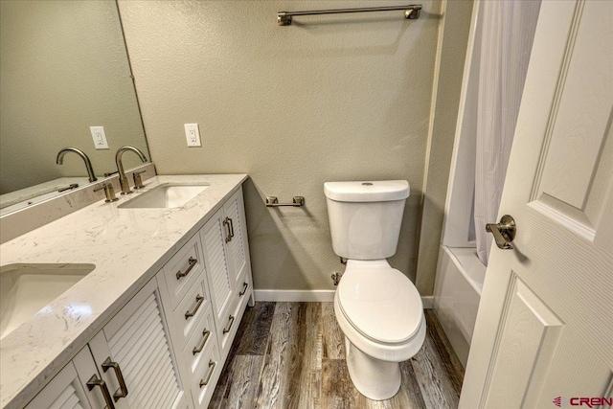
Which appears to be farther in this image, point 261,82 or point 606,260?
point 261,82

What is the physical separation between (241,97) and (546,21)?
124cm

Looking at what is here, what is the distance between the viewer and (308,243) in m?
1.75

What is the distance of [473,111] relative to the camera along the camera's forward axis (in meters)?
1.37

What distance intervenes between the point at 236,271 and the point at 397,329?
2.84 ft

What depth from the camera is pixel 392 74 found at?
140cm

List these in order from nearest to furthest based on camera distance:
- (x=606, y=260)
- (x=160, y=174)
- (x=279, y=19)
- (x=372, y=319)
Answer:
(x=606, y=260) < (x=372, y=319) < (x=279, y=19) < (x=160, y=174)

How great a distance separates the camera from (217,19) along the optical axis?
4.53 ft

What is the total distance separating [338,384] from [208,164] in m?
1.33

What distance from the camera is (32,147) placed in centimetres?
107

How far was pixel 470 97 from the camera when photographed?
1.34m

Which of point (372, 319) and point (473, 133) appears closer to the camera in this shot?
point (372, 319)

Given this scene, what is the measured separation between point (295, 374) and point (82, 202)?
1.24 metres

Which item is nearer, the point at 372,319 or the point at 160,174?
the point at 372,319

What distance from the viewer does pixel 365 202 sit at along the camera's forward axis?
1419mm

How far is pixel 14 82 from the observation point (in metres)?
1.01

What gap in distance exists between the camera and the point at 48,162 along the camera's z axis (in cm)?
113

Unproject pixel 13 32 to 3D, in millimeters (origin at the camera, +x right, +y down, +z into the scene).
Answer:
(-1042, -614, 1010)

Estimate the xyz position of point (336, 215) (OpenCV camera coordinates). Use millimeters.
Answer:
(159, 55, 1491)

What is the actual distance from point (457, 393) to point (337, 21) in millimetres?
1803

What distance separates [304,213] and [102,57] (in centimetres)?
128

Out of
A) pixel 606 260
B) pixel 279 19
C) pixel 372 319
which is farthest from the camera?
pixel 279 19

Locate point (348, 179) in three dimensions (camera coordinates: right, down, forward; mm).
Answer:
(235, -140, 1597)
